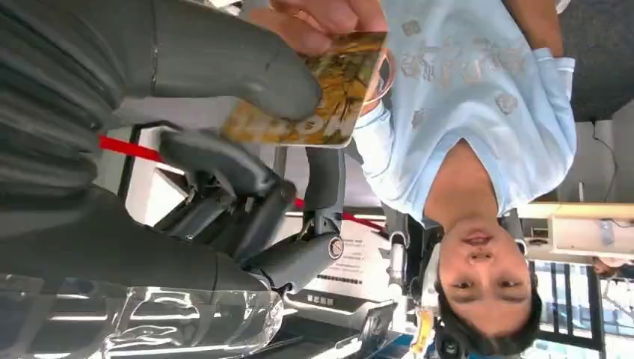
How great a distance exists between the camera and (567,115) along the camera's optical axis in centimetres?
62.0

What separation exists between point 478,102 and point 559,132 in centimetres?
17.0

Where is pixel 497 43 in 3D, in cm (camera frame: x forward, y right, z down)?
(62.4, 35.1, -27.1)

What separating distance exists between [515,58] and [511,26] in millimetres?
62

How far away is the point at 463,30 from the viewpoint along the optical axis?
63.2cm

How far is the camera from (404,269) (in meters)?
1.77

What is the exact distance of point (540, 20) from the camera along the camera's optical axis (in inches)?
24.01

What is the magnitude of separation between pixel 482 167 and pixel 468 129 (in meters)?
0.08

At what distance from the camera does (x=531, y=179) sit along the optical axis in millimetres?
644

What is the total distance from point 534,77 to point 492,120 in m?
0.12

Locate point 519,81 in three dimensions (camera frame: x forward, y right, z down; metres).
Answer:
(0.627, 0.396, -0.196)

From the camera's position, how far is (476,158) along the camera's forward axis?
0.63 metres

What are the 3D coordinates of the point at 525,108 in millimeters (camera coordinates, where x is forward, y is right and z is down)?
(623, 404, -144)

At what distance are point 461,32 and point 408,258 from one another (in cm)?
137.3

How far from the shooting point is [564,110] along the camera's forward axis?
2.032 ft

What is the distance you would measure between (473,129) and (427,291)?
1243 mm

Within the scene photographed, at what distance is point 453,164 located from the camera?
64.7cm

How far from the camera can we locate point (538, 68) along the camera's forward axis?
0.62 m
